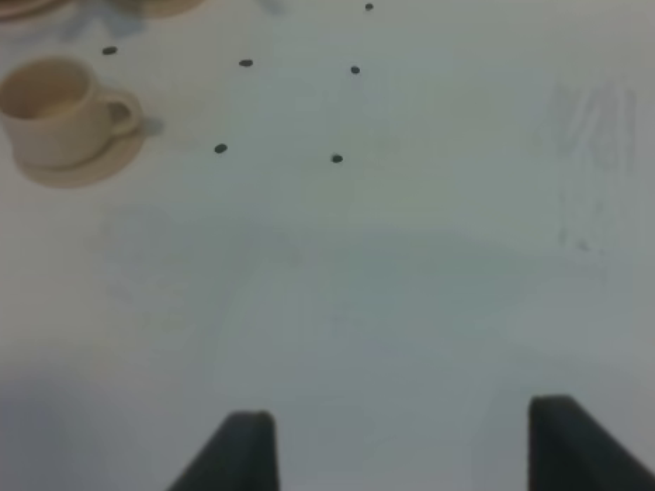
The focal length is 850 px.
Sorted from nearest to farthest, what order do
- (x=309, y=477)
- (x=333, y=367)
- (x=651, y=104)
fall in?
(x=309, y=477)
(x=333, y=367)
(x=651, y=104)

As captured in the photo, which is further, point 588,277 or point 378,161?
point 378,161

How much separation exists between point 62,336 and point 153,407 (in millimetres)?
59

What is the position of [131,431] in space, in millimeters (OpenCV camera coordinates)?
(-83, 79, 374)

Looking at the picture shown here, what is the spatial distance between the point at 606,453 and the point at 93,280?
35.6cm

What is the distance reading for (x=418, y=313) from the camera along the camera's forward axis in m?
0.40

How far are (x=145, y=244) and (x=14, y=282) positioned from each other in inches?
2.48

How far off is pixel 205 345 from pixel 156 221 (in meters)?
0.08

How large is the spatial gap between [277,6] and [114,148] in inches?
5.87

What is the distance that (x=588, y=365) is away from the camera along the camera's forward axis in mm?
380

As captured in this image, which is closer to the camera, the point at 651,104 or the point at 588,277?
the point at 588,277

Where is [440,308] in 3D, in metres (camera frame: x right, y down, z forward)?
(0.053, 0.030, 0.402)

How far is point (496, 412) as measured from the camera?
36.9cm

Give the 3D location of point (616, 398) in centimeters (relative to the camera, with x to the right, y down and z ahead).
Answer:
(12.5, 6.6, 37.0)

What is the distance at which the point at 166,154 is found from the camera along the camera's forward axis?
470 millimetres

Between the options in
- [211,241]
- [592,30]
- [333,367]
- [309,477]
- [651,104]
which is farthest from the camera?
[592,30]

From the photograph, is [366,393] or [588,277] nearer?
[366,393]

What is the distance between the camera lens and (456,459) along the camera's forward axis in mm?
358

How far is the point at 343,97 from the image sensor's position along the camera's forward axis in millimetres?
491

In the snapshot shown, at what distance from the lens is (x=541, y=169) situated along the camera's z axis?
0.45m

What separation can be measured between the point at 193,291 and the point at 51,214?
0.303 feet

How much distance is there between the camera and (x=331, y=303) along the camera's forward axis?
40.7 centimetres

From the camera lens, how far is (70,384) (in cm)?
38.8
